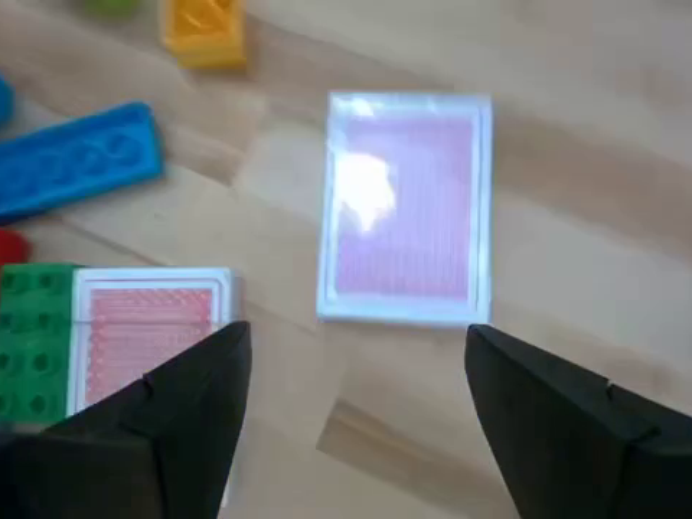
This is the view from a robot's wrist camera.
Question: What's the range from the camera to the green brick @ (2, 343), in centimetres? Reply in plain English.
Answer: The distance between the lens and the green brick @ (2, 343) is 17.8 centimetres.

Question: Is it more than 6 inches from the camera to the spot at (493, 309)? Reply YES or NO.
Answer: YES

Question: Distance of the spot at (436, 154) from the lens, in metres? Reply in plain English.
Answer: Seen from the camera, the spot at (436, 154) lies at a depth of 0.188 metres.

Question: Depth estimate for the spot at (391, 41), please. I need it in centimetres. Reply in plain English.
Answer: The camera is separated from the spot at (391, 41) by 21.4 centimetres.

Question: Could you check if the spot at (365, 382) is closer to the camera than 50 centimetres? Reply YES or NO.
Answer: YES

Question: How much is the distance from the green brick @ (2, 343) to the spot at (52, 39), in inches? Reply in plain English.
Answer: In the real scene, the green brick @ (2, 343) and the spot at (52, 39) are separated by 5.7 inches, point to point.

